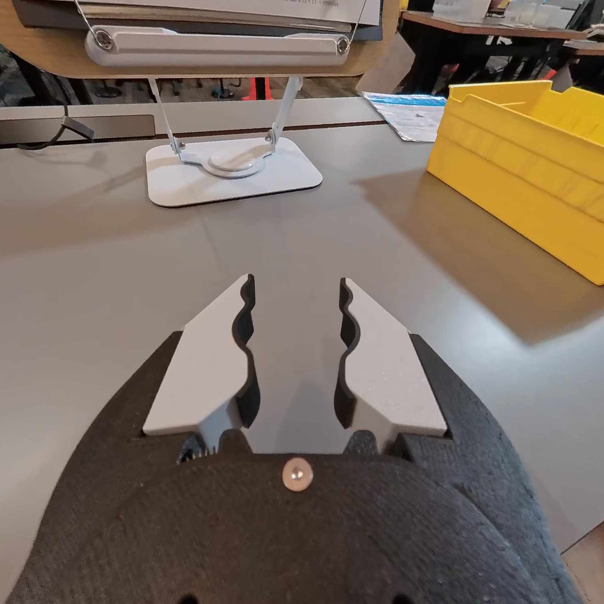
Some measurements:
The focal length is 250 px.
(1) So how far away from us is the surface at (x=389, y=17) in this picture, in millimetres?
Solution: 248
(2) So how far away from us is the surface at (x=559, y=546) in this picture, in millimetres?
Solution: 137
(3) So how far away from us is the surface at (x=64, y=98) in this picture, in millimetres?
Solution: 1669
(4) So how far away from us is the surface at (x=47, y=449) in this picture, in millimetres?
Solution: 147
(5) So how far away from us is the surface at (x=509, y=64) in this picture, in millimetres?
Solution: 2186
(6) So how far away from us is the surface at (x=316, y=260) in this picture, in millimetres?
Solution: 261
